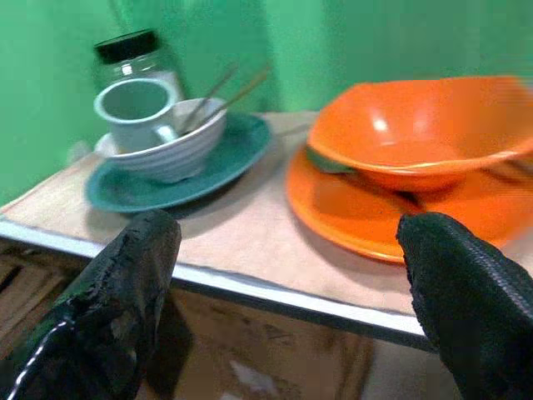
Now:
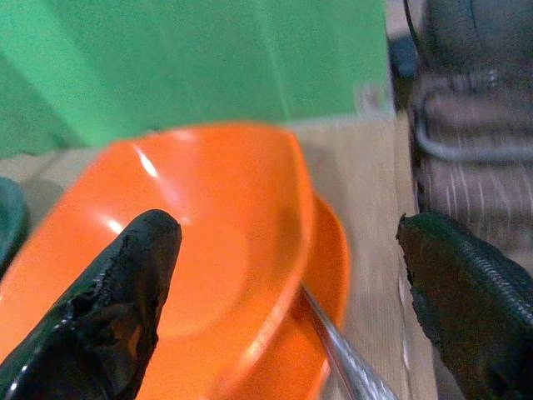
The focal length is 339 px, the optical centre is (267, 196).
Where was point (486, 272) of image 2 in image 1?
on the gripper
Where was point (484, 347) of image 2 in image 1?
on the gripper
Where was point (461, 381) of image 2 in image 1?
on the gripper
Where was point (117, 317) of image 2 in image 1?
on the gripper
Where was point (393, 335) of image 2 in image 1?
out of view
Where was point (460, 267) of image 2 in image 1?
on the gripper
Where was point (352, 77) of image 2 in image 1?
out of view
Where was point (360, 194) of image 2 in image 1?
out of view
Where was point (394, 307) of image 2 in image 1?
out of view
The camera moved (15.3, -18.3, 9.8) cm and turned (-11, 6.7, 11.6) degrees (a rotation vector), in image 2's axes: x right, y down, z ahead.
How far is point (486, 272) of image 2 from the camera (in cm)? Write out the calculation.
Same point in image 1: it moves with the camera, so can't triangulate
Depth: about 6.4 cm
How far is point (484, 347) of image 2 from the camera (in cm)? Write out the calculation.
Same point in image 1: it moves with the camera, so can't triangulate
Depth: about 6.4 cm
